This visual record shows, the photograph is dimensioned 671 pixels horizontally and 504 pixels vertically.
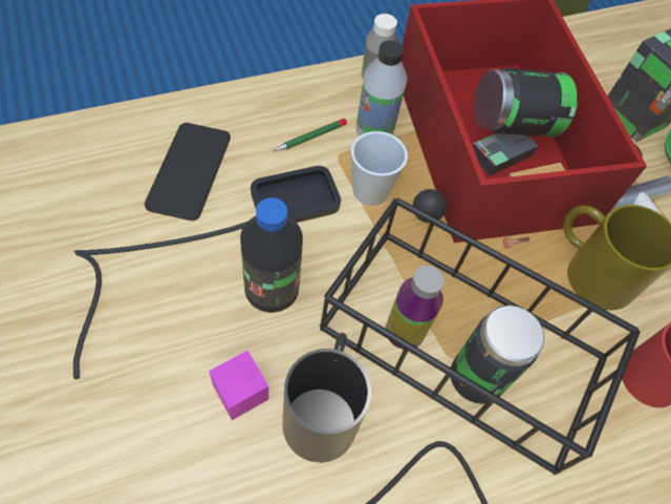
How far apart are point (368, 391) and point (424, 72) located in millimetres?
445

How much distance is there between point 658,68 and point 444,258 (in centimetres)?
38.2

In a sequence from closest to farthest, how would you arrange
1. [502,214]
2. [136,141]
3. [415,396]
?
1. [415,396]
2. [502,214]
3. [136,141]

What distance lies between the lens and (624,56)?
0.989 meters

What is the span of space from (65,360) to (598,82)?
708 millimetres

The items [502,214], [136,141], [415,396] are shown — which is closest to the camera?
[415,396]

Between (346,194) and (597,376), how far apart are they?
1.198 ft

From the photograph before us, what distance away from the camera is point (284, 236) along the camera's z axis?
0.605 meters

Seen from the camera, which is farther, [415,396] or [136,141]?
[136,141]

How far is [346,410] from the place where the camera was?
0.655m

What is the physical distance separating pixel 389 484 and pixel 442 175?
0.377 metres

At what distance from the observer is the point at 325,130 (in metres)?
0.846

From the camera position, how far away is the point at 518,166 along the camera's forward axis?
848 mm

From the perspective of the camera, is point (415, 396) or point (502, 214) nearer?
point (415, 396)

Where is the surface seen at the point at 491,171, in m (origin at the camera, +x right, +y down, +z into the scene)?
(0.207, -0.107, 0.826)

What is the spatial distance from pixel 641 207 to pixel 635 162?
5.4 centimetres

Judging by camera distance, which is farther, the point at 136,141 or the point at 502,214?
the point at 136,141

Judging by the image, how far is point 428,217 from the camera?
2.277 ft

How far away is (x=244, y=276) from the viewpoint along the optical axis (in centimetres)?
67.0

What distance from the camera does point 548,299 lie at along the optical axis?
0.749 metres

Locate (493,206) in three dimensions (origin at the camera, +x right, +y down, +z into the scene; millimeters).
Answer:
(182, -53, 719)

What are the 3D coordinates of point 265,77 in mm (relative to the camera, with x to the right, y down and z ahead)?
(-102, -255, 900)

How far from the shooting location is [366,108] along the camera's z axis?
2.645 ft
